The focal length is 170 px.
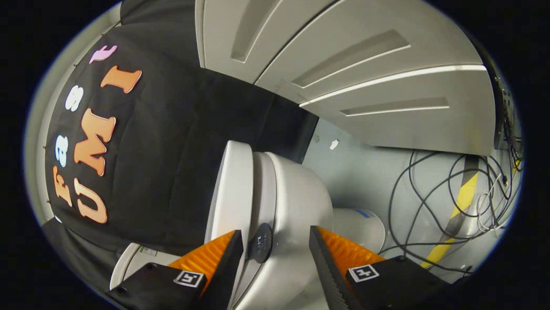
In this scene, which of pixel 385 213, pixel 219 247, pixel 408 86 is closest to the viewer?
pixel 219 247

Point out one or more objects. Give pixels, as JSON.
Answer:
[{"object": "seat", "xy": [263, 192]}, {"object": "rounded bowl", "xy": [303, 203]}, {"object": "small black round knob", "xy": [261, 243]}, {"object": "yellow-and-black strip", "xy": [460, 203]}]

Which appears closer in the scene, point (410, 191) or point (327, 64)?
point (327, 64)

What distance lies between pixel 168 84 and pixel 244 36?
0.83m

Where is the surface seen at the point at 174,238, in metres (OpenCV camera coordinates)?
(-0.675, 0.628, 0.874)

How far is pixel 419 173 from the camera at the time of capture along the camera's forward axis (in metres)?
0.34

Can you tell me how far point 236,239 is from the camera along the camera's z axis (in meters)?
0.12

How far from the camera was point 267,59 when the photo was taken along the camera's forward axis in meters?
0.23

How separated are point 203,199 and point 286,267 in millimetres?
884

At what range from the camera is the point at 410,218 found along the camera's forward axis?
324mm

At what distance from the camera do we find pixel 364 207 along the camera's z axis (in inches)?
19.38

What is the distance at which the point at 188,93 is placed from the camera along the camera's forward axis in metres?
0.81

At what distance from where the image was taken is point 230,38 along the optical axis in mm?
189

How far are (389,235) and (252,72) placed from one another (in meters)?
0.58

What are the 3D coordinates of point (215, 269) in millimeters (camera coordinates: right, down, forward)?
(-36, 79, 78)

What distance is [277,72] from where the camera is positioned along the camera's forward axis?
0.878 ft

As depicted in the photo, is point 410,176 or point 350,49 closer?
point 350,49

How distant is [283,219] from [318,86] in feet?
0.79
